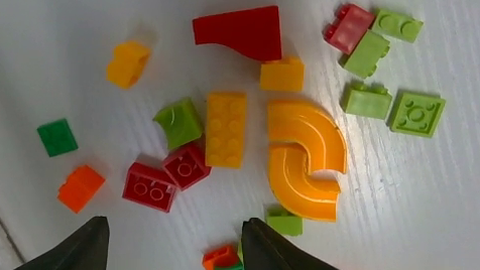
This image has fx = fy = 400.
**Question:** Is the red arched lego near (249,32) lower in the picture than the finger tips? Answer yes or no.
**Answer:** no

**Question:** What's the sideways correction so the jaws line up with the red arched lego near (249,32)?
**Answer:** 0.028m to the right

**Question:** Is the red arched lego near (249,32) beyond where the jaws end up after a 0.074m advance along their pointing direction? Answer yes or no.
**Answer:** no

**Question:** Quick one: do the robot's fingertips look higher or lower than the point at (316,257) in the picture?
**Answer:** higher

